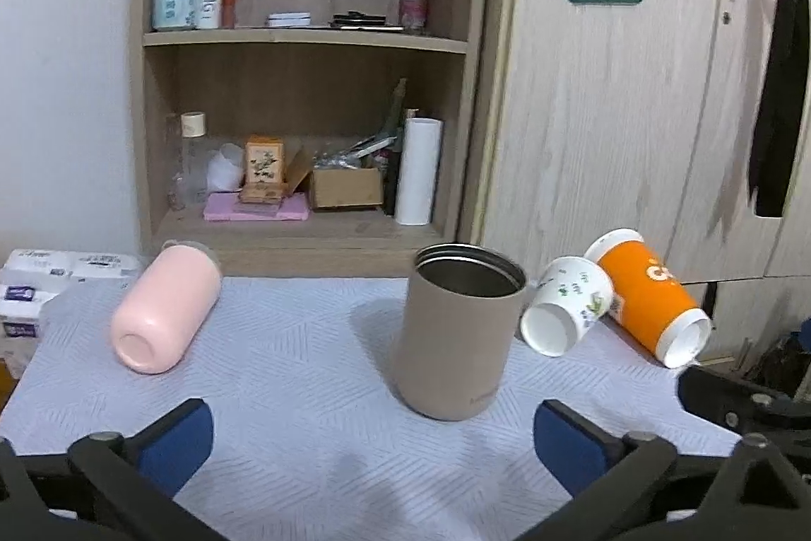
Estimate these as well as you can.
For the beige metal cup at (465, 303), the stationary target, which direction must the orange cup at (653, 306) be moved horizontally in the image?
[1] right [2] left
[2] left
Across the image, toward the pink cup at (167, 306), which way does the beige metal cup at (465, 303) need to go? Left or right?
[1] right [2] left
[2] left
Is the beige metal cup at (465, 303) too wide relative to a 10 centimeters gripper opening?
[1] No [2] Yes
[1] No
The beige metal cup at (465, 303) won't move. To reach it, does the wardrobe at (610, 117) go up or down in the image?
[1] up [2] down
[2] down
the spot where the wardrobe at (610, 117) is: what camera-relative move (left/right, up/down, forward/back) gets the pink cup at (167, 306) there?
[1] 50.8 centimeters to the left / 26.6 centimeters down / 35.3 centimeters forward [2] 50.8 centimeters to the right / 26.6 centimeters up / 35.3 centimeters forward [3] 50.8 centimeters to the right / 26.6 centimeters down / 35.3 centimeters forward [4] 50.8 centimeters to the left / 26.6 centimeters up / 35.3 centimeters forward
[2] 50.8 centimeters to the right / 26.6 centimeters up / 35.3 centimeters forward
